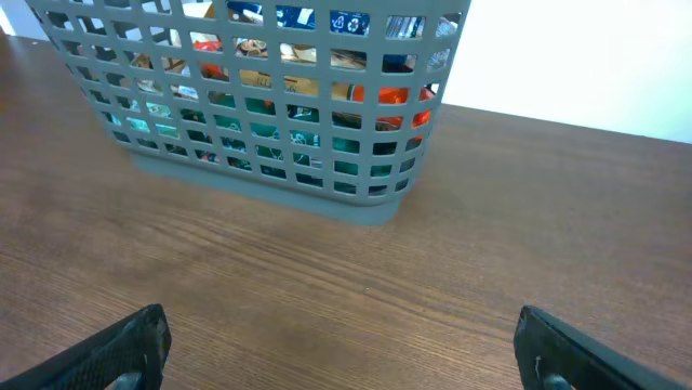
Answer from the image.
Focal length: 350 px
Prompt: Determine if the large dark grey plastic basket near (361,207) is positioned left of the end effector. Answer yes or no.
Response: No.

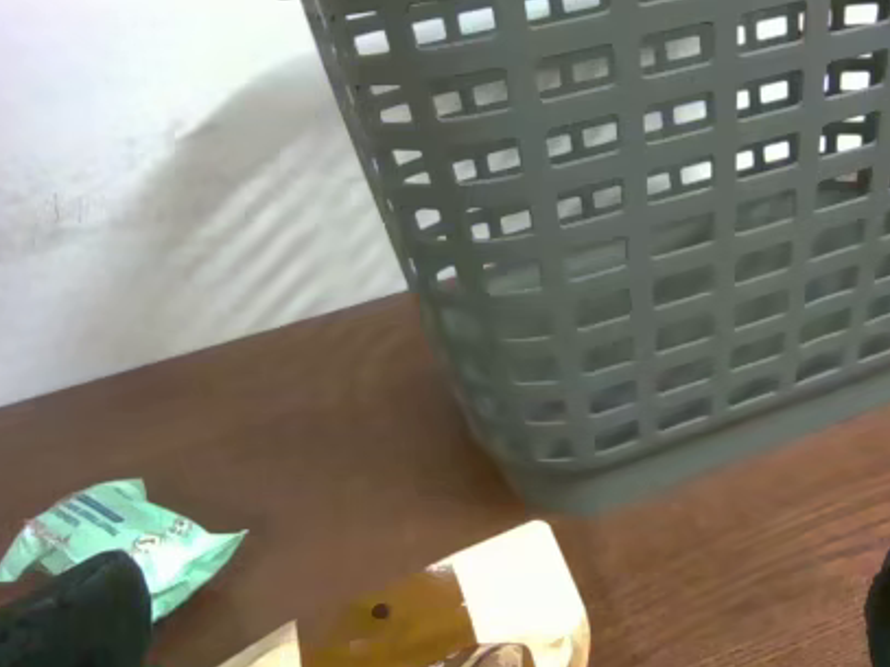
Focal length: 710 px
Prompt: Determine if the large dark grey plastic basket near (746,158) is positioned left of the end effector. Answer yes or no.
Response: No.

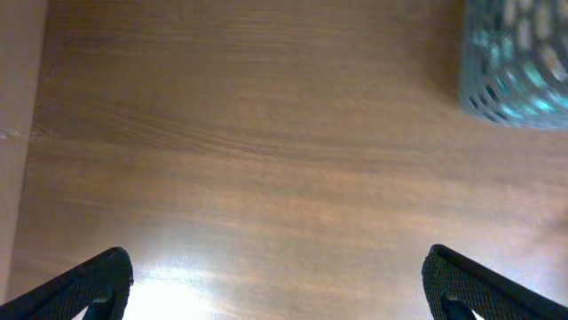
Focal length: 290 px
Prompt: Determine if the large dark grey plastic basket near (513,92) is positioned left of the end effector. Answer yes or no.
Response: No.

